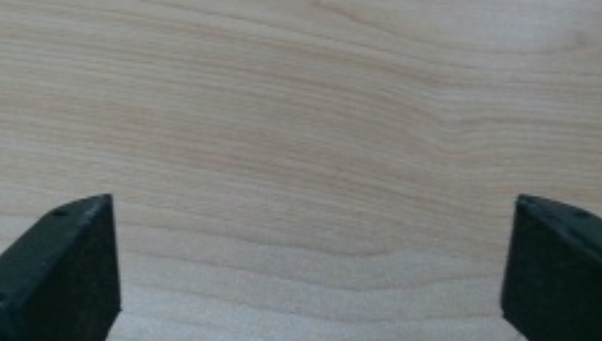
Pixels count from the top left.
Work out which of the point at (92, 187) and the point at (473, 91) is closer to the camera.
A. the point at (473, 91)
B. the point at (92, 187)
B. the point at (92, 187)
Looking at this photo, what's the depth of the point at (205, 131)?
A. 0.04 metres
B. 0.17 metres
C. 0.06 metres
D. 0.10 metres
B. 0.17 metres
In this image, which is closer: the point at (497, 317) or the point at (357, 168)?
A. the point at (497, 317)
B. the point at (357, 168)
A. the point at (497, 317)
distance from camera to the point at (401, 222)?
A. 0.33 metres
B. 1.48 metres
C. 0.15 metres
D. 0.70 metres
C. 0.15 metres
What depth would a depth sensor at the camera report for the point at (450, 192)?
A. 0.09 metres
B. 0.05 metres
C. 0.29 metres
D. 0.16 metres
D. 0.16 metres
